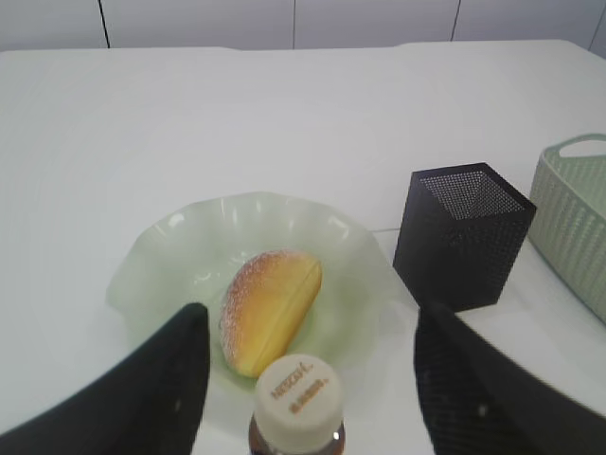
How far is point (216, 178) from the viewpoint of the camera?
55.7cm

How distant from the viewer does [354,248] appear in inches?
16.04

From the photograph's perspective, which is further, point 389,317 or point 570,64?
point 570,64

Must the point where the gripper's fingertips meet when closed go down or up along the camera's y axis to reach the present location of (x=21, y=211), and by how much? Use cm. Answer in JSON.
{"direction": "up", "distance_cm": 3.2}

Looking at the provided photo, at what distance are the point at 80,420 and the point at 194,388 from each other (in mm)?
38

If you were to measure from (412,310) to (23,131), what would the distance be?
553 millimetres

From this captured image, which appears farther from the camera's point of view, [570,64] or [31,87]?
[570,64]

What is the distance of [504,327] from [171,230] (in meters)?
0.29

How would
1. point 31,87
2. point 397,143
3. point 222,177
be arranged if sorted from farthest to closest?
point 31,87 → point 397,143 → point 222,177

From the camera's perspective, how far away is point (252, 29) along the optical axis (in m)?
1.02

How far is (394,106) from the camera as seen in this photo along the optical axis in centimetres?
75.2

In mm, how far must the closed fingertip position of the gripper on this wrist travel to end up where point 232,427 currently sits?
229

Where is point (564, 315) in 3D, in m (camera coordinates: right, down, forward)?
(0.227, 0.090, 0.411)

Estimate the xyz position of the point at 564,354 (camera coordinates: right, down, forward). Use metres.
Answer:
(0.208, 0.114, 0.376)

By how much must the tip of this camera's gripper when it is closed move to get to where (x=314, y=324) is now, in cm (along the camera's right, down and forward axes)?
(0.6, 6.0, 26.2)

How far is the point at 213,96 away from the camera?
0.75m

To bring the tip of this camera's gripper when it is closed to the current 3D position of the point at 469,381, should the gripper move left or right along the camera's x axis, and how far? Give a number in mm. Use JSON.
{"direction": "right", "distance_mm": 28}

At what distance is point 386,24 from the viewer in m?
1.08

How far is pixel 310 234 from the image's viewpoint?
433mm

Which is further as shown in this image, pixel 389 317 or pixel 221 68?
pixel 221 68

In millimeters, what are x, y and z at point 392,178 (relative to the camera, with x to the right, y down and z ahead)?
(109, -42, 577)

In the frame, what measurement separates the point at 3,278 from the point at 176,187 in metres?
0.19

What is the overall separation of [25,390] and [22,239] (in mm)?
178

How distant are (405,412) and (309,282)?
114 mm

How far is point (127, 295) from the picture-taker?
34.5 cm

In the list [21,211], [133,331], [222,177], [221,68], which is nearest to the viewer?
[133,331]

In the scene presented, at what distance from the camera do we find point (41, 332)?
14.49 inches
